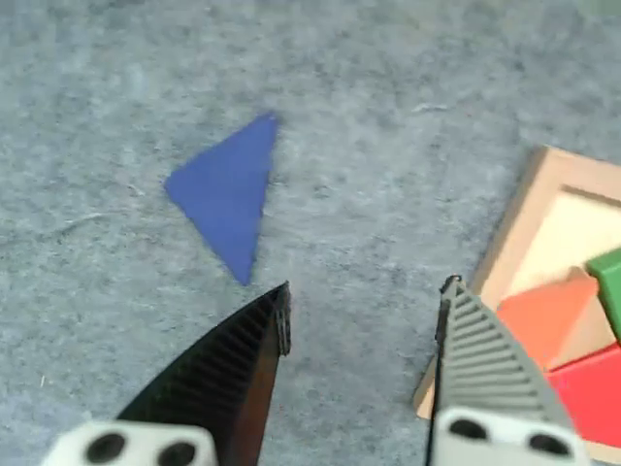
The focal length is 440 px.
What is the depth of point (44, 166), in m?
0.154
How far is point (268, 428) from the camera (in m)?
0.207
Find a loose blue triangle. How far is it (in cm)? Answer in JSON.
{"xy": [227, 195], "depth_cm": 14.9}
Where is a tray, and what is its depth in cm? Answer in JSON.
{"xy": [524, 228], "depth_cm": 15.2}
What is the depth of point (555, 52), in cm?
13.6
